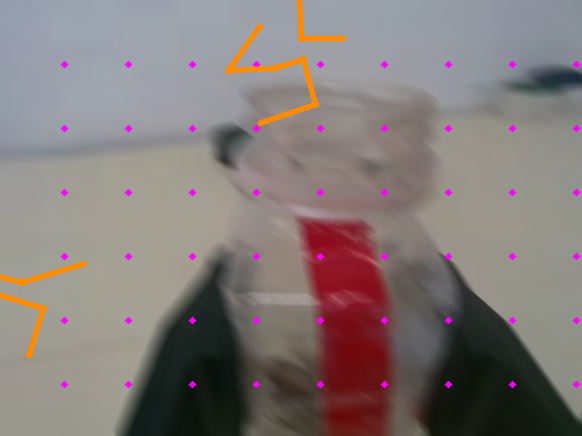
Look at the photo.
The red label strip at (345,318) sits 0.06m from the camera.
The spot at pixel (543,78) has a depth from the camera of 0.56m.
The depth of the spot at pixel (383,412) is 0.06m.
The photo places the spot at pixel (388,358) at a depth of 0.06m.
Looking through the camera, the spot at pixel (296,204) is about 0.07m away.
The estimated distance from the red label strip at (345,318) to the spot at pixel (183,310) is 0.03m.
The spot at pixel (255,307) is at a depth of 0.06m.
